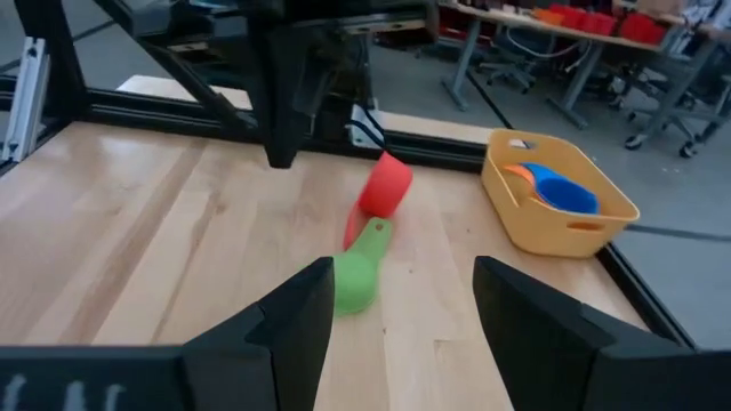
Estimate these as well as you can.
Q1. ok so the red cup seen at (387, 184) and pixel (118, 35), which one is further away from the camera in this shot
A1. Pixel (118, 35)

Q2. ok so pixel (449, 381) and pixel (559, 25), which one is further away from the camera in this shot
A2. Pixel (559, 25)

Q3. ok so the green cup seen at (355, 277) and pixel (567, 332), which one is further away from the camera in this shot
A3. The green cup seen at (355, 277)

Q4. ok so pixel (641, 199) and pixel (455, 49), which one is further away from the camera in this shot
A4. Pixel (455, 49)

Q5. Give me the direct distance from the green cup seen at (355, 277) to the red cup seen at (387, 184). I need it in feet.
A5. 0.4 ft

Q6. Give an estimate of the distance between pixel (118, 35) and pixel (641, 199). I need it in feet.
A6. 13.2 ft

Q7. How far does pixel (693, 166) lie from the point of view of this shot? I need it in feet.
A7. 10.1 ft

